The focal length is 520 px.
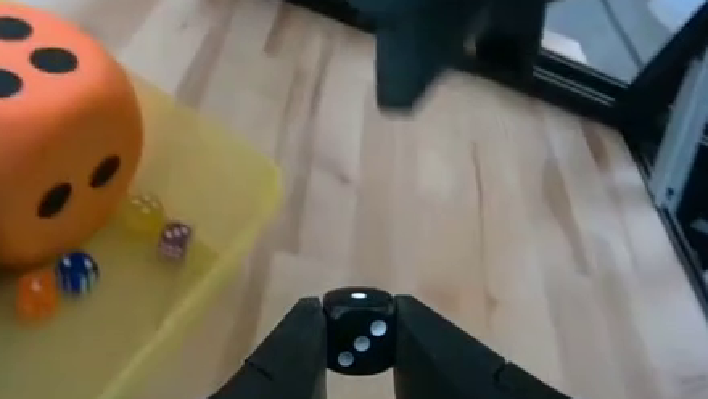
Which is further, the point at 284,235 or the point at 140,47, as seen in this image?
the point at 140,47

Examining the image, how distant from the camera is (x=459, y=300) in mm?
308

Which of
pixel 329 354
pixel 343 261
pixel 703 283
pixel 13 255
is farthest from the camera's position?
pixel 703 283

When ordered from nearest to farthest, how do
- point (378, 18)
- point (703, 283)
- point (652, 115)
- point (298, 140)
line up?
point (378, 18) → point (298, 140) → point (703, 283) → point (652, 115)

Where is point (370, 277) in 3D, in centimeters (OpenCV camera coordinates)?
(0.9, 4.4, 29.3)

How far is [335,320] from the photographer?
0.096 m

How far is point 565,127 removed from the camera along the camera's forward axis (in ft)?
1.660

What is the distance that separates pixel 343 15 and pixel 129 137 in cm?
30.2

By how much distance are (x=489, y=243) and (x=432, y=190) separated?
2.08 inches

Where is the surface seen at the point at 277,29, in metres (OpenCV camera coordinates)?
(-0.064, -0.139, 0.431)

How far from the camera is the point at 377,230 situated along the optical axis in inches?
12.59

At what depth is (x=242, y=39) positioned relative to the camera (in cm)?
40.3

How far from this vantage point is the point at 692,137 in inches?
18.92

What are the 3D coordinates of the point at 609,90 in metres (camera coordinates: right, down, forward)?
(0.255, -0.109, 0.550)

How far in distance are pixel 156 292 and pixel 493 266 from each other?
0.208 m

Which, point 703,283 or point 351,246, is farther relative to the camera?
point 703,283

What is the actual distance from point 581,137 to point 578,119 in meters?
0.031

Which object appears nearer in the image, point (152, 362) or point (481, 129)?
point (152, 362)

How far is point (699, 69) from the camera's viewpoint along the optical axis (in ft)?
1.583

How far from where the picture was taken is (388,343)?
99 millimetres

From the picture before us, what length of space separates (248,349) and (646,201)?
0.386 metres

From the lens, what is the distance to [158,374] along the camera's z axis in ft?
0.695

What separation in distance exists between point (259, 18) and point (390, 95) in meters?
0.308
